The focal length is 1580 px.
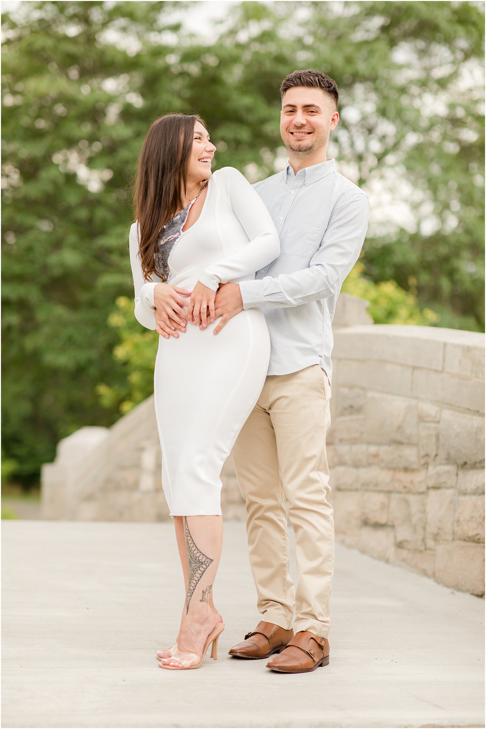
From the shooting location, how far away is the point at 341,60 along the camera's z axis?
2834 centimetres

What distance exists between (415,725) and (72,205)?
87.7 feet

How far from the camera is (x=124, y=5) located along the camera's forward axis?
29.8 metres

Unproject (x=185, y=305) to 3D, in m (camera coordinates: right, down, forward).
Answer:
(-0.20, -0.20, 5.45)

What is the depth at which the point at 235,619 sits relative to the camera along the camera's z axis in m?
6.79

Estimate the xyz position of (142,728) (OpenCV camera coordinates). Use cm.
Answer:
(-27, 96, 416)

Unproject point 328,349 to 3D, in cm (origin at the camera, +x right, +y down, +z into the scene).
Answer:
(32, -5, 585)

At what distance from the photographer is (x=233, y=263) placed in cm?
532

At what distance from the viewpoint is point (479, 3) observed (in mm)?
30328

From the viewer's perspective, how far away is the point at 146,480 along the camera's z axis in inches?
605

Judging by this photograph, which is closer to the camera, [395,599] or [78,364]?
[395,599]

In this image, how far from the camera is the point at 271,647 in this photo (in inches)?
222

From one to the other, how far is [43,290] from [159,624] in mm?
26017

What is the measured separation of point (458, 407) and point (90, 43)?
23896mm

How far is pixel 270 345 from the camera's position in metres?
5.57

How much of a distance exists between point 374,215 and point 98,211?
17.6 ft

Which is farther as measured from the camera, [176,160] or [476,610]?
[476,610]

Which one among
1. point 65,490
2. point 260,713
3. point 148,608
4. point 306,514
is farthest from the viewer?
point 65,490

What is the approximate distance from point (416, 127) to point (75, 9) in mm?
7007

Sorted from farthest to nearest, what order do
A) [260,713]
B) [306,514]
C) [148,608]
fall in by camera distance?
[148,608] → [306,514] → [260,713]

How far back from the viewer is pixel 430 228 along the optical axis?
31.4m

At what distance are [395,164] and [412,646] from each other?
2415 centimetres

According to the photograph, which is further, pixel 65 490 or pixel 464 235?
pixel 464 235
